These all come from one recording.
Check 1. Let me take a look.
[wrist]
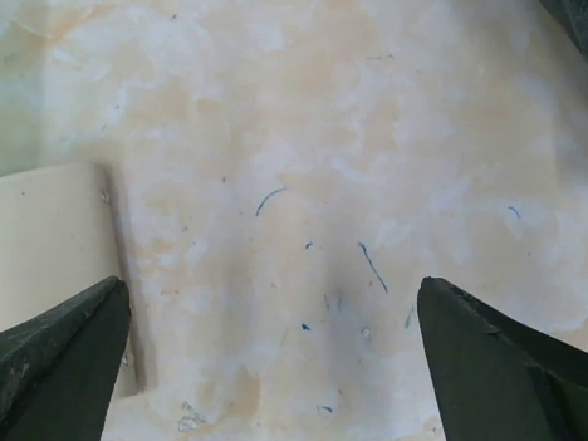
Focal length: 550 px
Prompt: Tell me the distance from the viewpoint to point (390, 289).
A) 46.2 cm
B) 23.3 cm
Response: B)

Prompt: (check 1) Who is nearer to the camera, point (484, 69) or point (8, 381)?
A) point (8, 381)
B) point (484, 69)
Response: A)

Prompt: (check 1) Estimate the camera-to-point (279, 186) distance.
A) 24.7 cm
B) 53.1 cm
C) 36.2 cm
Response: A)

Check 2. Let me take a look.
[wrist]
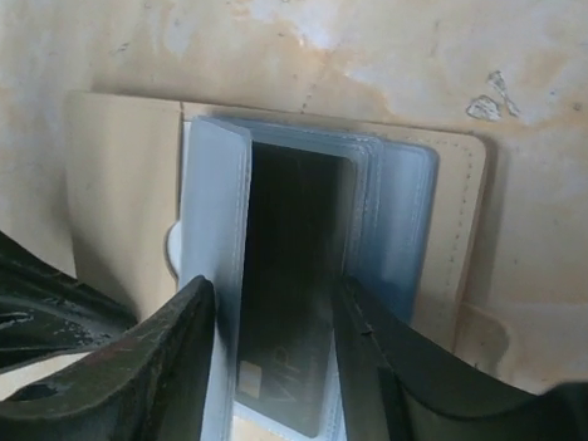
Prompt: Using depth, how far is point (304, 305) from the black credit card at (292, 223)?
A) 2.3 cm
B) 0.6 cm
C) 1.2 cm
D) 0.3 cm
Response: A)

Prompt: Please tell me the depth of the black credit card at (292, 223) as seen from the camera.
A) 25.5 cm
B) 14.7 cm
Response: B)

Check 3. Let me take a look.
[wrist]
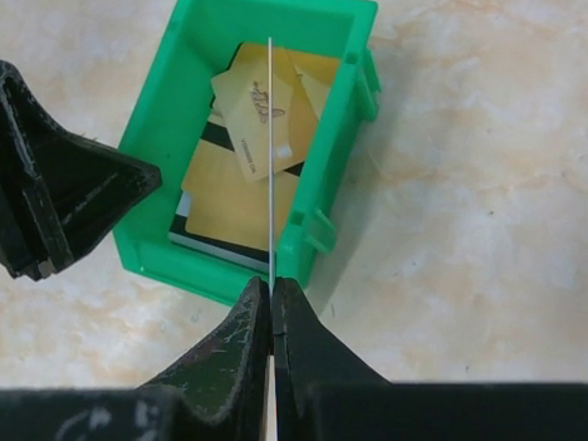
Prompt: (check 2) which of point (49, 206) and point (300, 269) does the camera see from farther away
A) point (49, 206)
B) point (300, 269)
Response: A)

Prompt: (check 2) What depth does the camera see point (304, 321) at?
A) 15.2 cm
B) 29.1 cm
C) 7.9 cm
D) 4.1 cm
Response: A)

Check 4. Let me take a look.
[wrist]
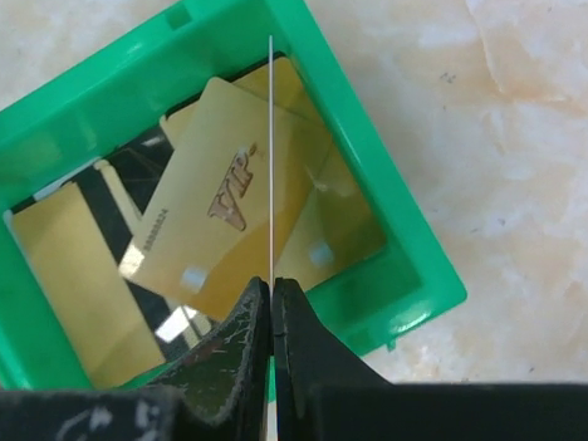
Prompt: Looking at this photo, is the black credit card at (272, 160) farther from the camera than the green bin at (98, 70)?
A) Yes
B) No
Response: A)

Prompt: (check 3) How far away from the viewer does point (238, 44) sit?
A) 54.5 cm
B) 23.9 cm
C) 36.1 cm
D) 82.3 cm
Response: C)

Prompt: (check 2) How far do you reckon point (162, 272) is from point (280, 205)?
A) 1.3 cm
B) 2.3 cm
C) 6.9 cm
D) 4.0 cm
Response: C)

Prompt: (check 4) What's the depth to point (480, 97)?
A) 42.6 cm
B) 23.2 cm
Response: B)

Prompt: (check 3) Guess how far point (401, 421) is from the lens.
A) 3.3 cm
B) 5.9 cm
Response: A)

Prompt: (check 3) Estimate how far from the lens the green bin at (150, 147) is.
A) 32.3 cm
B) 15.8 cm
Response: A)

